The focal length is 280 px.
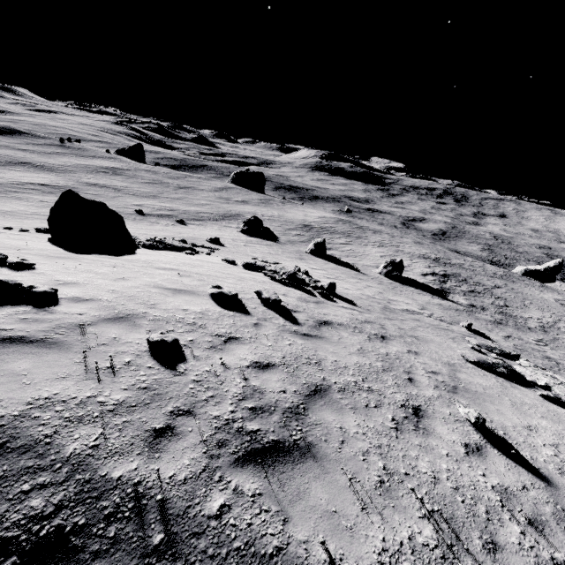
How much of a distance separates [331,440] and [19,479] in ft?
11.7

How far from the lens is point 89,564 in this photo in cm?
228

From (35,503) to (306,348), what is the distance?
525 centimetres

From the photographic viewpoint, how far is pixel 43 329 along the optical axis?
4.62 metres

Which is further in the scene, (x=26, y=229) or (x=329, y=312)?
(x=26, y=229)

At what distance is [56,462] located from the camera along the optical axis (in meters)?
2.79

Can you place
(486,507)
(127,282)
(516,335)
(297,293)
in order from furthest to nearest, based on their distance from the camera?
(516,335) > (297,293) > (127,282) > (486,507)

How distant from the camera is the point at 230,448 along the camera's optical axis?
3516mm

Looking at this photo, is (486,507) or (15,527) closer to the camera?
(15,527)

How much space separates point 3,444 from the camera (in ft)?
9.18

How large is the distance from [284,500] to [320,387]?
2488 mm

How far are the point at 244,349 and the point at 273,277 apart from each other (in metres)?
8.06

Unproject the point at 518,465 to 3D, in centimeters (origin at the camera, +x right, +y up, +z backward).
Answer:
(420, -325, -502)

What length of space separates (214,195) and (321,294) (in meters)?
60.4

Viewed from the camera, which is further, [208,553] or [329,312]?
[329,312]

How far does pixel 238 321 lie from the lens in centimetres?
729

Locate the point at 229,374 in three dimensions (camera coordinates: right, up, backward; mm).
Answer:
(-915, -1607, -4922)

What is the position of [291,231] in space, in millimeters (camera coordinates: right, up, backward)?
(1496, 8193, -45594)

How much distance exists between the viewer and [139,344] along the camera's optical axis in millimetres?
4984

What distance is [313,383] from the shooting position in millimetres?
5504

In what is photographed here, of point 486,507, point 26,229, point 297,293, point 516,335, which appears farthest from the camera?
point 516,335

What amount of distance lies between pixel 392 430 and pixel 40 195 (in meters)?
51.6

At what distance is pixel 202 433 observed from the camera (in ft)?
11.8
